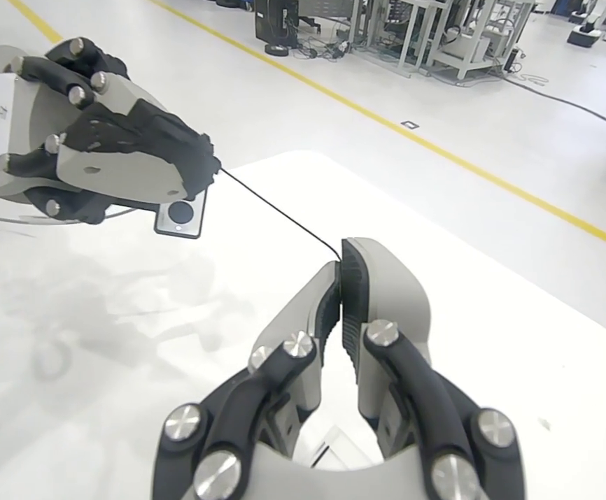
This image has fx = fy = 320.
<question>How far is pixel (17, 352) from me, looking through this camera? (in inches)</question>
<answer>Estimated at 11.8 in.</answer>
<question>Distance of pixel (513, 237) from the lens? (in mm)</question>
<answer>Roughly 1559 mm from the viewpoint.</answer>
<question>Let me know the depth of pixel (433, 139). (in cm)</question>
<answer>Pixel (433, 139) sits about 229.4 cm away.</answer>
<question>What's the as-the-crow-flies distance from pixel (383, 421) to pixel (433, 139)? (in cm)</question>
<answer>~258.0 cm</answer>
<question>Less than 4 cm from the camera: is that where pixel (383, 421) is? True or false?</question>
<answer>false</answer>
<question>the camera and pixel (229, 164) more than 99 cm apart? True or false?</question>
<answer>true</answer>
